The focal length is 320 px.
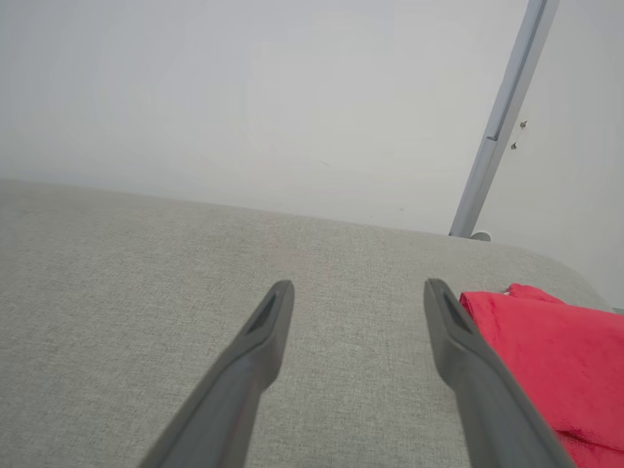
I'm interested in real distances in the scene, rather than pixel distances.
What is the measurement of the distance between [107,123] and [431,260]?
564 millimetres

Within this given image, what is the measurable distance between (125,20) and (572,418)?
666mm

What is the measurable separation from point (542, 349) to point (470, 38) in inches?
17.45

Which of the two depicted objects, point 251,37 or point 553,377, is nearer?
point 553,377

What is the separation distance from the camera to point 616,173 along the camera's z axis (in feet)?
1.840

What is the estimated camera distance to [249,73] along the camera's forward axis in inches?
19.73

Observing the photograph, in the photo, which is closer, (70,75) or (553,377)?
(553,377)

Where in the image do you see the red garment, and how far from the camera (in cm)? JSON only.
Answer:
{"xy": [553, 351], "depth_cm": 20.5}

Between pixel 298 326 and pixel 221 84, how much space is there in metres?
0.422

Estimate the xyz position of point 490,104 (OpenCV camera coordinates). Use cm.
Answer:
(28.7, -20.9, 48.2)

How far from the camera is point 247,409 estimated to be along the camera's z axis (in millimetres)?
73

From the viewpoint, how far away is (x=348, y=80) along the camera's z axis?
1.609ft

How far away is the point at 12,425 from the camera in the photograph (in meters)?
0.193

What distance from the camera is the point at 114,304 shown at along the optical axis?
0.869 feet

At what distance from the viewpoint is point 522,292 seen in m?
0.291

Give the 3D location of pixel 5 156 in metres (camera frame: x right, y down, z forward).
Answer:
(-0.547, -0.139, 0.615)

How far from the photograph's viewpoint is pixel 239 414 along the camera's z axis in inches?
2.74

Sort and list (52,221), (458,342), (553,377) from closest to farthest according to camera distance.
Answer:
(458,342)
(553,377)
(52,221)
